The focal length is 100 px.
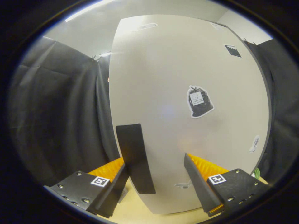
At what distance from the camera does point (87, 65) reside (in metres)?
0.67

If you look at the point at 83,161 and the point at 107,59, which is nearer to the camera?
the point at 83,161

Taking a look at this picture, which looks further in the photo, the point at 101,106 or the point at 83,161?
the point at 101,106

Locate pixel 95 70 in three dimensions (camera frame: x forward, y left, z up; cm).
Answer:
(73.9, 49.1, 42.1)

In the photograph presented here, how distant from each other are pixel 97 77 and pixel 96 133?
51.7 centimetres

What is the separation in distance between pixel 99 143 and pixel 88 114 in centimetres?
24.7

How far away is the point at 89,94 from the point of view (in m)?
0.67

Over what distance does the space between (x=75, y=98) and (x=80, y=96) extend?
0.04 m

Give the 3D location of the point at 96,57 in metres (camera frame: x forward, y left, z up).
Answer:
(0.763, 0.534, 0.605)

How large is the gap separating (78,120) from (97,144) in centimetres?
23.3

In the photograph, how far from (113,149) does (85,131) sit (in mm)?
256

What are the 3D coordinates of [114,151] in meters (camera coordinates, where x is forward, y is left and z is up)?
(0.674, 0.270, -0.335)

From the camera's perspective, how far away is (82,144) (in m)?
0.54

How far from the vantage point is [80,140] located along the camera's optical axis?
1.729 ft

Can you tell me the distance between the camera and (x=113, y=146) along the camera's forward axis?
0.68m

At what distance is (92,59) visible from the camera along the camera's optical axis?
72.6 cm

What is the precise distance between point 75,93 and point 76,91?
2.3 centimetres

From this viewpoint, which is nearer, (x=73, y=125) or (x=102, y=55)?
(x=73, y=125)

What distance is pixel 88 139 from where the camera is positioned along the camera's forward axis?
23.29 inches

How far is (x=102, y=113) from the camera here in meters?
0.69

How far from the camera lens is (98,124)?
2.251ft
